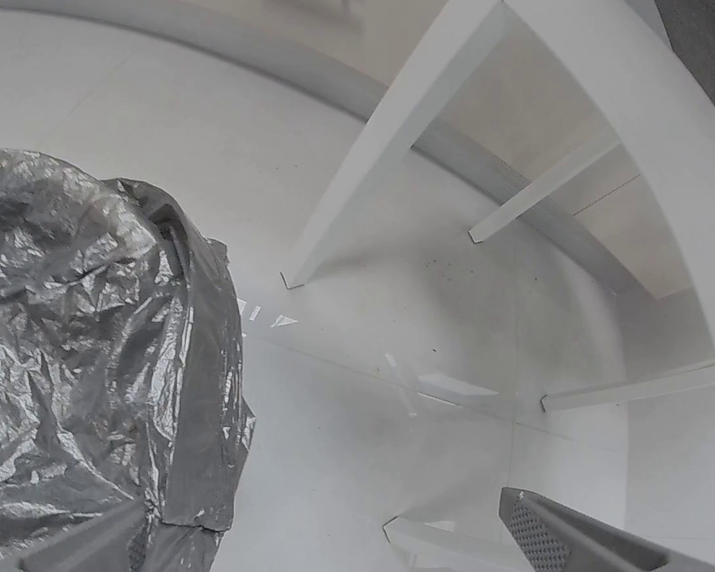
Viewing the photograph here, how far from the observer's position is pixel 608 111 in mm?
112

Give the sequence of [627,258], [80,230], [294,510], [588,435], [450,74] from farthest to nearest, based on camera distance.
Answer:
[627,258]
[588,435]
[294,510]
[450,74]
[80,230]

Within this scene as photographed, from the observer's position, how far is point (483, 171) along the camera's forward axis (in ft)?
2.140

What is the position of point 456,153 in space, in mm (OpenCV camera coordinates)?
(194, -262, 635)

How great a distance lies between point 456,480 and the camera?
1.335ft

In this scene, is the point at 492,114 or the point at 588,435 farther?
the point at 588,435

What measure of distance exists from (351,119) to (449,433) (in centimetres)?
56.0

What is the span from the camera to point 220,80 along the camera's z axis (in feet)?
1.662

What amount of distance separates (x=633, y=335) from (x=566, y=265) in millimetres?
294

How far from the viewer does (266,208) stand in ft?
1.451

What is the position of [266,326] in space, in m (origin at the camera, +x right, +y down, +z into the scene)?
(-0.106, 0.045, 0.377)

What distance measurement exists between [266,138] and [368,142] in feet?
1.081

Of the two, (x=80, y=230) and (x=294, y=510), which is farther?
(x=294, y=510)

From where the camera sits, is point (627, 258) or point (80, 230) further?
point (627, 258)

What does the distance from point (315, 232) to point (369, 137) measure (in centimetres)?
11.6

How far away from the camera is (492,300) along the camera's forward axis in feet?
1.890

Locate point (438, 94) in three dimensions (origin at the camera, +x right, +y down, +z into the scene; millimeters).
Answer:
(48, -114, 185)

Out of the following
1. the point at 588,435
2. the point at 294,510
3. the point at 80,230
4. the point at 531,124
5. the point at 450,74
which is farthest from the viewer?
the point at 588,435

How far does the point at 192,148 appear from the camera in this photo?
43.0 cm

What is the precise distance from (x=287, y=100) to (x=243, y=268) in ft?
1.133

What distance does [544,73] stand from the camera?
0.419 metres

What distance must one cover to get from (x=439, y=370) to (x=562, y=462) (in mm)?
339

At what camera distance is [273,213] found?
445 mm
